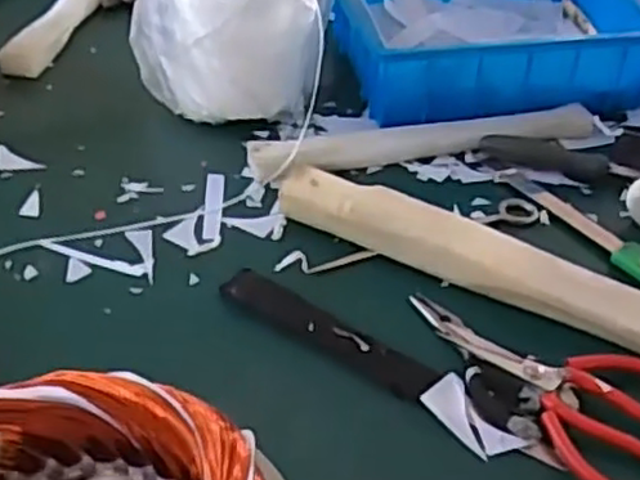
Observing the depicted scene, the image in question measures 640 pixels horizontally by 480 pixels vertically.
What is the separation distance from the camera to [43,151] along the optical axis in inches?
26.34

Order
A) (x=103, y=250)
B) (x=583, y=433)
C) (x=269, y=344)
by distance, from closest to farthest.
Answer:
1. (x=583, y=433)
2. (x=269, y=344)
3. (x=103, y=250)

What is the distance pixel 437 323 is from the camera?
20.39 inches

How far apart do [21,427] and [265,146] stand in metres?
0.375

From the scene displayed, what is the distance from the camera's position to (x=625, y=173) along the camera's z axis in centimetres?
64.5

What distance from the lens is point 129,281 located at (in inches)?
21.86

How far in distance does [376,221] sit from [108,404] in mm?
302

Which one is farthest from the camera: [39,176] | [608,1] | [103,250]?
[608,1]

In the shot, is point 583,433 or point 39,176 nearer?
point 583,433

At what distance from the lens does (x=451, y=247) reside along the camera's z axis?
54.1 centimetres

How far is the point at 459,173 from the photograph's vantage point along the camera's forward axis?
0.660 m

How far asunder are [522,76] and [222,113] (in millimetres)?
252

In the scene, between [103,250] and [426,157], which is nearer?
[103,250]

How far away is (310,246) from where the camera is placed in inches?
22.98

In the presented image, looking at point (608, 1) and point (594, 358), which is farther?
point (608, 1)

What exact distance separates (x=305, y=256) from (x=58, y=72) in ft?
1.107

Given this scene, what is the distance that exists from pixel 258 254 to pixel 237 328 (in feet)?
0.248

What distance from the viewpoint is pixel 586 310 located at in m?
0.507

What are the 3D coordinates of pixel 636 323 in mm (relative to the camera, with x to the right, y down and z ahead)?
(194, 51, 495)

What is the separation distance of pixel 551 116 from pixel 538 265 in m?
0.207

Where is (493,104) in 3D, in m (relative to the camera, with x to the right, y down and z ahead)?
(0.149, -0.116, 0.703)

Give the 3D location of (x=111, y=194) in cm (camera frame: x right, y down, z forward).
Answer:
(-15.2, -3.3, 62.7)

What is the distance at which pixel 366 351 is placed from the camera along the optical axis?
1.627 feet
